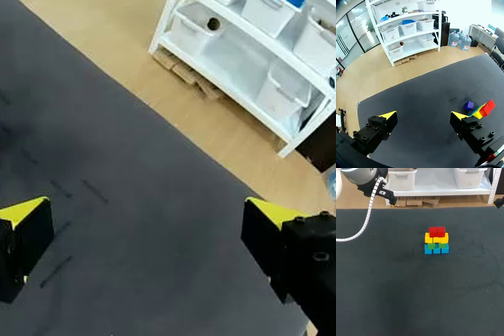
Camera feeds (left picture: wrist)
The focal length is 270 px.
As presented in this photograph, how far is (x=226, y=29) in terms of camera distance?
1654 millimetres

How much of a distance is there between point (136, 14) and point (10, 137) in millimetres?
1833

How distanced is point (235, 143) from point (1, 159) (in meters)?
1.315

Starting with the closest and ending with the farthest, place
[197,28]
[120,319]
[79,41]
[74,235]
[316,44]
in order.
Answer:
1. [120,319]
2. [74,235]
3. [316,44]
4. [197,28]
5. [79,41]

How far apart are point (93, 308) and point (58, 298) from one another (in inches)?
1.67

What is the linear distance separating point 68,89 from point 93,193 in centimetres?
19.2

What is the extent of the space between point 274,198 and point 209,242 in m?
1.130

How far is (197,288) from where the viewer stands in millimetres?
338

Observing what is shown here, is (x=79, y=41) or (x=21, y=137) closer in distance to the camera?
(x=21, y=137)

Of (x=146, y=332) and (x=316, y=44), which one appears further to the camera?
(x=316, y=44)

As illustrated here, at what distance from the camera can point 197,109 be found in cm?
150.8

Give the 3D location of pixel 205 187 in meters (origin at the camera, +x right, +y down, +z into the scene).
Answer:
(0.058, 0.032, 0.419)

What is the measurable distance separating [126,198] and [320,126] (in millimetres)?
1452

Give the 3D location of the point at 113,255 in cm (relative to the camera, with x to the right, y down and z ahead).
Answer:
(-6.7, 11.5, 32.5)

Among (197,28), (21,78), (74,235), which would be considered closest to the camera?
(74,235)

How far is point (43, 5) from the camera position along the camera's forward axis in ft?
4.843

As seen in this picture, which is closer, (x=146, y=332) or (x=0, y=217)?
(x=0, y=217)

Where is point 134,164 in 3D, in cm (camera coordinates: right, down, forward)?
(-4.9, -0.4, 39.7)

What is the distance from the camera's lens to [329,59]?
1.062 meters

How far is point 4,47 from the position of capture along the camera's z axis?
40.8 centimetres

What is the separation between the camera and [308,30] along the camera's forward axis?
3.367 ft

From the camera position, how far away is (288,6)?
98.8 cm

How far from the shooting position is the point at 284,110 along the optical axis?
140.4cm
